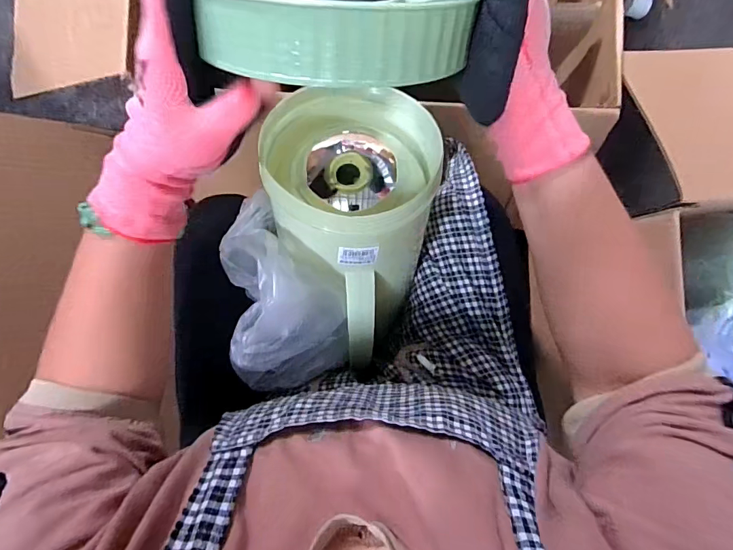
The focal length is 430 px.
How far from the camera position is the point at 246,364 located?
34.5 cm

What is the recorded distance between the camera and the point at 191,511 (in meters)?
0.248

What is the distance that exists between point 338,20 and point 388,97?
0.158m

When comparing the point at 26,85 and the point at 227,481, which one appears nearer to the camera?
the point at 227,481

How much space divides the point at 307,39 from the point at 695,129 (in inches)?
31.45

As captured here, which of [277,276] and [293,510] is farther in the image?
[277,276]

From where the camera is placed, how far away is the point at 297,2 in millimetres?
213

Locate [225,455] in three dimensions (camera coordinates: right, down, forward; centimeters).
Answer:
(-9.3, 11.9, 28.5)

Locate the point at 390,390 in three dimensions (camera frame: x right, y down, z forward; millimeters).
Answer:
(21, 97, 364)

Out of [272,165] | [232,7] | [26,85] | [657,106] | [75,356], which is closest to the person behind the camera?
[232,7]

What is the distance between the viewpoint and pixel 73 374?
0.288m

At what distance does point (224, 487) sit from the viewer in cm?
26.0

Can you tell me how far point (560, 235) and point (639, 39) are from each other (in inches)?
37.09

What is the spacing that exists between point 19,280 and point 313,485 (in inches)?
16.91

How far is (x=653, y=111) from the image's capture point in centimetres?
76.1

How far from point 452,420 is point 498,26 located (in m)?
0.235

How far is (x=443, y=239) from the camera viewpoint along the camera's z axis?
1.436 feet

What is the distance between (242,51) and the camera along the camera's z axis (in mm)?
224

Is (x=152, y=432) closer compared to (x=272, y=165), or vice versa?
(x=152, y=432)

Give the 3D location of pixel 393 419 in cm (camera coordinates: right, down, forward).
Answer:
(1.8, 9.7, 29.1)

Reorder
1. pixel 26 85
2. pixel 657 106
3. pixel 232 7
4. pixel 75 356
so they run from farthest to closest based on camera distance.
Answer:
pixel 657 106
pixel 26 85
pixel 75 356
pixel 232 7

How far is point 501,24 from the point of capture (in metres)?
0.211

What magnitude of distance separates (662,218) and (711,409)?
0.276 meters
